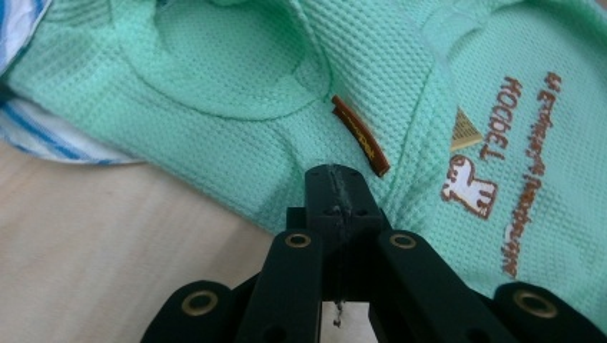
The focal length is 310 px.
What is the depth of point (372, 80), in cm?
10.3
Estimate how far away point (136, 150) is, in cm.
11.1
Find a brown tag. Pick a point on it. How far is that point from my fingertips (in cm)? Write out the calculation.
Where the fingertips would meet: pixel (330, 192), depth ≈ 11.4 cm
Brown tag: pixel (361, 135), depth ≈ 9.9 cm
Ahead = object depth - fingertip depth = 9.9 - 11.4 = -1.5 cm
Right of the fingertips ≈ 0.9 cm
Down from the fingertips ≈ -1.9 cm
Total distance = √(ahead² + right² + down²) = √((-1.5)² + 0.9² + (-1.9)²) = 2.6 cm
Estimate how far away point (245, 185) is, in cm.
10.6
